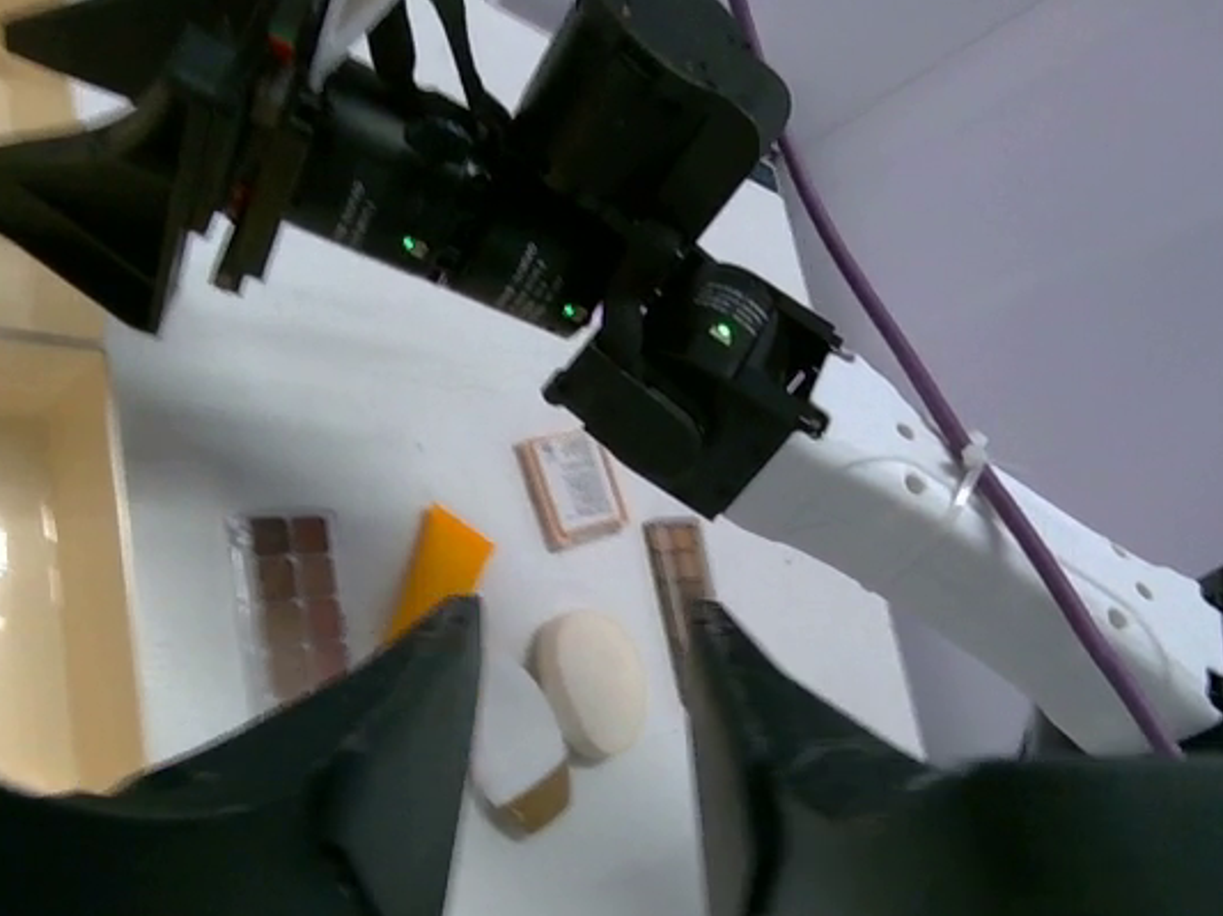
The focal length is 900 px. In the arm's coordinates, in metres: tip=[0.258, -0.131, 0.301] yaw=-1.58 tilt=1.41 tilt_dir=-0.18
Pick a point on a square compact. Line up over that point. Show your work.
Square compact: at (577, 487)
Going straight down, the gripper lands at: (29, 791)
Offset right in the image ≈ 0.254 m
Offset up in the image ≈ 0.216 m
Image right, in the arm's axes = (cos(yaw), sin(yaw)) = (cos(-1.58), sin(-1.58)) = (-0.009, -1.000)
Image up, in the arm's axes = (-sin(yaw), cos(yaw)) = (1.000, -0.009)
Move = offset right × image right + offset up × image up = 0.254 × (-0.009, -1.000) + 0.216 × (1.000, -0.009) = (0.214, -0.256) m
Goal = tip + move = (0.258, -0.131) + (0.214, -0.256) = (0.472, -0.387) m
Length of the move = √(0.214² + (-0.256)²) = 0.334 m
Lined up before the move (within 0.02 m)? 0.334 ≥ 0.02, so no
